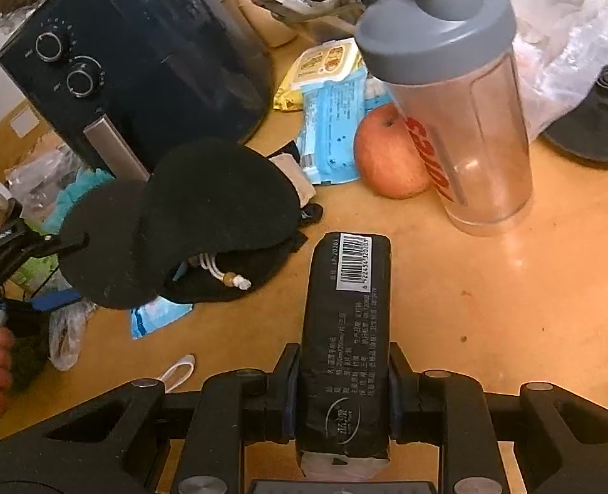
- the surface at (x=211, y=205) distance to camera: 34.3 cm
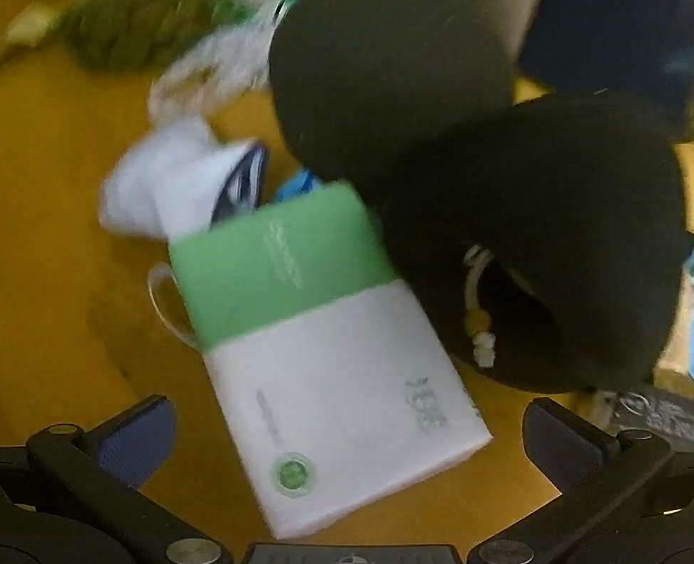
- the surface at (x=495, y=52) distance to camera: 23.3 cm
